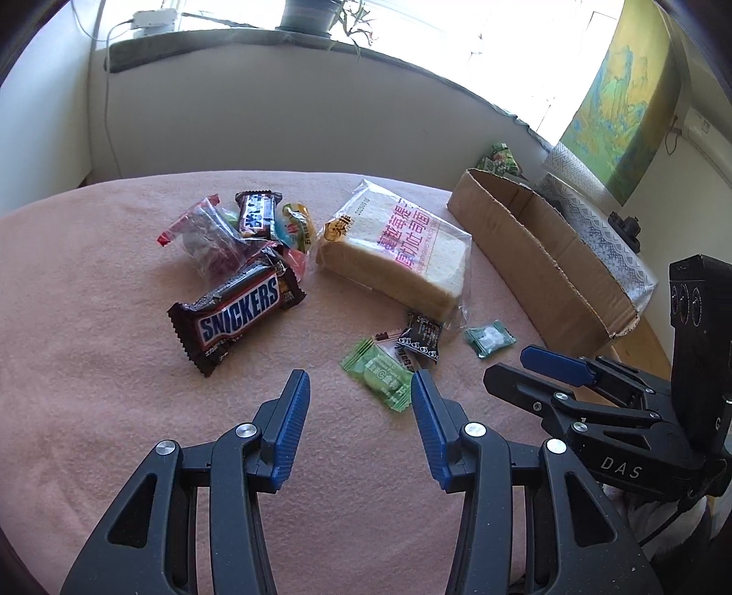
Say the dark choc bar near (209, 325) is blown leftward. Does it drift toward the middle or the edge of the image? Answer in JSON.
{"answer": "the edge"}

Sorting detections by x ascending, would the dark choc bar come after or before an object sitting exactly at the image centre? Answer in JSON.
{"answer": "before"}

